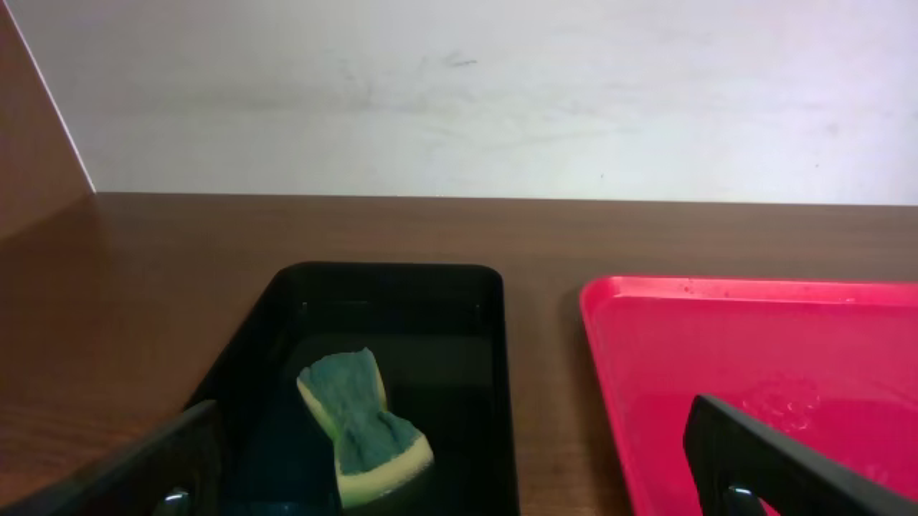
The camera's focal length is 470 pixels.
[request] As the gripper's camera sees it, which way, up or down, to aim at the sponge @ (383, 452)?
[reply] Down.
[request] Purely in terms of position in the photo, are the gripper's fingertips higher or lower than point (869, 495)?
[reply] Higher.
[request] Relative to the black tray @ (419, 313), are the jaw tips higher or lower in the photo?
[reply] Lower.
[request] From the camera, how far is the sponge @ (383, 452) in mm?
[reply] 247 mm.
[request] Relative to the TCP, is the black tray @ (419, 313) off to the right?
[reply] No.
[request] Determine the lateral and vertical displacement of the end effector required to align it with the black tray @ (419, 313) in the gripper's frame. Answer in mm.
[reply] Left 34 mm, down 144 mm.
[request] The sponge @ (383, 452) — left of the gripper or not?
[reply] Yes.
